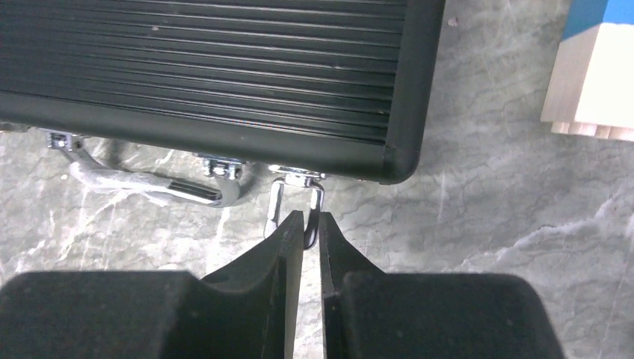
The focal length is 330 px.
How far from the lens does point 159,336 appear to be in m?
0.030

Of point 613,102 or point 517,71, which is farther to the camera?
point 517,71

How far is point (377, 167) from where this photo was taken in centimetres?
12.4

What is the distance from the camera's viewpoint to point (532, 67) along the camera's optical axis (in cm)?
16.8

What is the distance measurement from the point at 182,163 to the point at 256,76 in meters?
0.109

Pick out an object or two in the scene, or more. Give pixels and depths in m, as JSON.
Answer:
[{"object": "black briefcase", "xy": [209, 67], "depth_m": 0.134}]

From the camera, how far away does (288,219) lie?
0.425 ft

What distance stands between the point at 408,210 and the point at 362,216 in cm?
2.6

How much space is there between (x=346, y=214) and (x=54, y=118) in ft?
0.506

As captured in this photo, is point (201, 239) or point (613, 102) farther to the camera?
point (201, 239)

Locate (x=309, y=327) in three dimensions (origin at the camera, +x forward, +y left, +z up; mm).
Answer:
(203, 8, -94)

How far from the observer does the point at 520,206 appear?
0.572 ft

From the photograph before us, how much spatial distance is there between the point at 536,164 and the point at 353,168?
111 millimetres

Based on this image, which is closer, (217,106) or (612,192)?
(217,106)

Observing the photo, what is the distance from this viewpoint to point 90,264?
0.232 meters

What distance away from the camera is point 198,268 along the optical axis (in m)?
0.215

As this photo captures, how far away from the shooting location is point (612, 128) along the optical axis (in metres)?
0.135

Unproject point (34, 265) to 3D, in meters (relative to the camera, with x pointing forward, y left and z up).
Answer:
(0.241, 0.217, -0.066)
